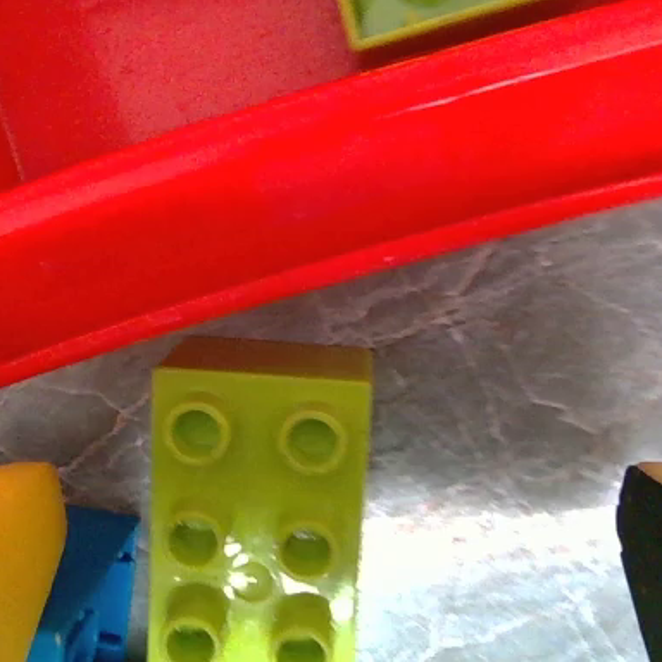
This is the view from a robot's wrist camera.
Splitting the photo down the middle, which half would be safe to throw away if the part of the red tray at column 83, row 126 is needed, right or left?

right

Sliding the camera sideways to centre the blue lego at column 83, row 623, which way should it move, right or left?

left

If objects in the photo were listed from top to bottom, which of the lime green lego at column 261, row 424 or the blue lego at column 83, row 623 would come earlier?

the lime green lego

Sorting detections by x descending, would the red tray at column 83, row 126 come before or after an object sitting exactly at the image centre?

after

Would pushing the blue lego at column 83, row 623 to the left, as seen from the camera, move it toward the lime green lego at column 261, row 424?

no

